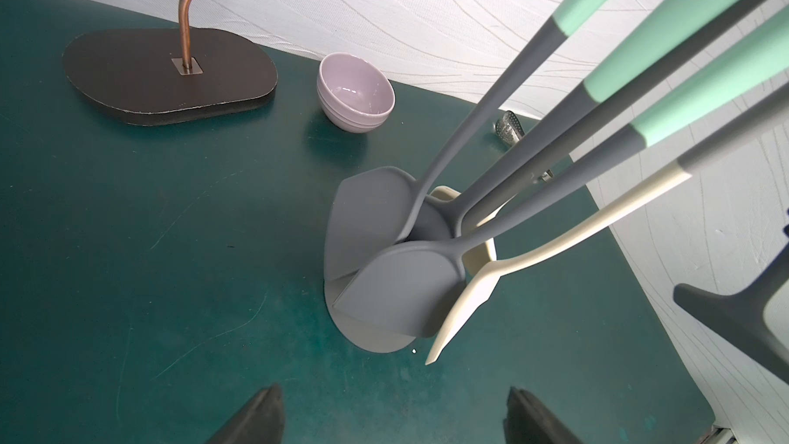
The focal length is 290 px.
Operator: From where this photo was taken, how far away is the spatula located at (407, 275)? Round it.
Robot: 20 centimeters
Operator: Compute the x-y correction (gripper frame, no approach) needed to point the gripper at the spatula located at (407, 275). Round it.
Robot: right by 1 centimeter, then down by 2 centimeters
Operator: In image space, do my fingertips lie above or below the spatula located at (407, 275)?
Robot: below
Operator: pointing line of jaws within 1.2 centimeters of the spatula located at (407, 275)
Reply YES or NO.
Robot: NO
